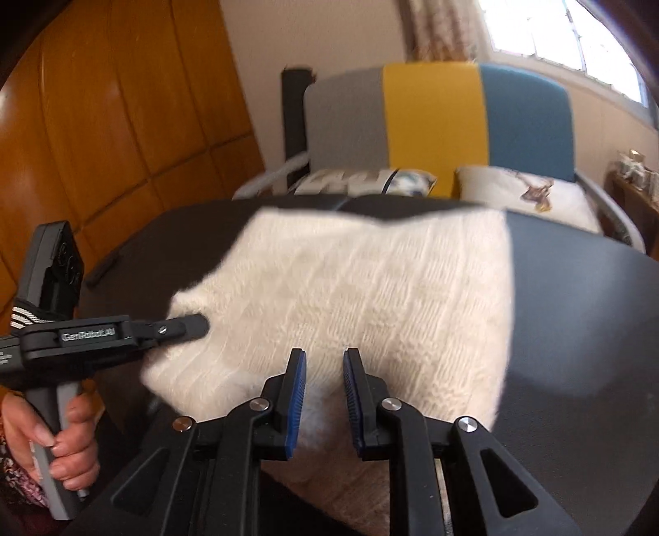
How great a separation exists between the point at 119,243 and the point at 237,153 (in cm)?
87.3

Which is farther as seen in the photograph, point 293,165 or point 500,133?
point 293,165

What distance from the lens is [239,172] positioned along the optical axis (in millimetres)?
1366

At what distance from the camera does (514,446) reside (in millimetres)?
108

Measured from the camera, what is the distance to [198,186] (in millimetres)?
1134

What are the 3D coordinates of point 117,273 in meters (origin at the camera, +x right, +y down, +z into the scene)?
(-0.566, -0.039, 0.517)

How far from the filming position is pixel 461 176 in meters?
0.717

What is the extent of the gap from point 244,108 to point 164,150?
2.083ft

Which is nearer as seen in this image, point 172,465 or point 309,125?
point 172,465

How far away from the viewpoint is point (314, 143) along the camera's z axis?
1.009m

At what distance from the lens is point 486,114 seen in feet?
1.951

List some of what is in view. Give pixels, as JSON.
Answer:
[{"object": "black table", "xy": [577, 309]}]

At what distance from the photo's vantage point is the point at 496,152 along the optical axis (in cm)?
64.9

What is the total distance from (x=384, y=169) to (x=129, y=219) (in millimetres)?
1115

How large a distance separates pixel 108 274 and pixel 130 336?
615mm

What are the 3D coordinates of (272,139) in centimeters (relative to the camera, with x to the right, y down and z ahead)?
(-33.5, -93.3, 137.4)

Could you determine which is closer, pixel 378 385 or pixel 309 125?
pixel 378 385

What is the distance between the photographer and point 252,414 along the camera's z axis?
2.74 inches
